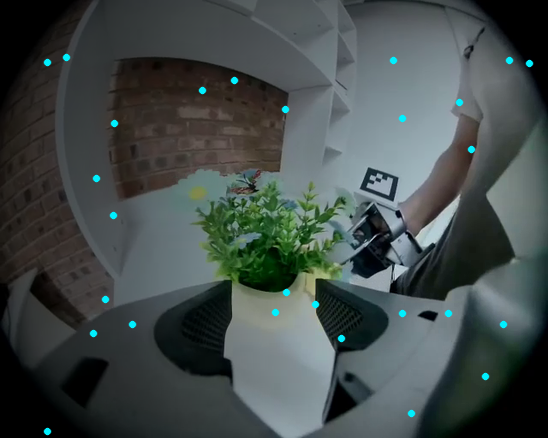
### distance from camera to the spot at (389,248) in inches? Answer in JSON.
{"result_in": 5.7}

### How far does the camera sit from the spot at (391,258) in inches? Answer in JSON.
{"result_in": 5.5}

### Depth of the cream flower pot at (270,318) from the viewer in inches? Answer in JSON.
{"result_in": 6.2}

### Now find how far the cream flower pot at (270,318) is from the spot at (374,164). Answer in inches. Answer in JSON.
{"result_in": 31.2}

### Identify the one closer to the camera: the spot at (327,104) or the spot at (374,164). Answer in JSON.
{"result": "spot at (327,104)"}

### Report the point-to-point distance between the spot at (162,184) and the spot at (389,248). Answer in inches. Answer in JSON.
{"result_in": 25.2}

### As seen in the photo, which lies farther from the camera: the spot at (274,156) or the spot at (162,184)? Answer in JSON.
{"result": "spot at (274,156)"}

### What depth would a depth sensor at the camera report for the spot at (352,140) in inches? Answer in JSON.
{"result_in": 23.1}

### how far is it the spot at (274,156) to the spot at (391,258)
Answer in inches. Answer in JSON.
{"result_in": 28.7}

